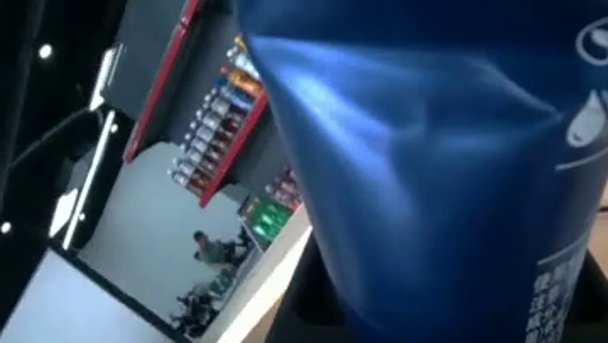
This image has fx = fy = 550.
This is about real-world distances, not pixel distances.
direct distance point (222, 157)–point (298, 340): 2.2 metres
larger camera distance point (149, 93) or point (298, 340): point (149, 93)
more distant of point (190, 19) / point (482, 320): point (190, 19)
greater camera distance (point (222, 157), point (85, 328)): point (222, 157)
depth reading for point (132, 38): 2.3 metres
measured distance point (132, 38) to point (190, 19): 0.3 metres
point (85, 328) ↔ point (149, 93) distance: 1.7 metres
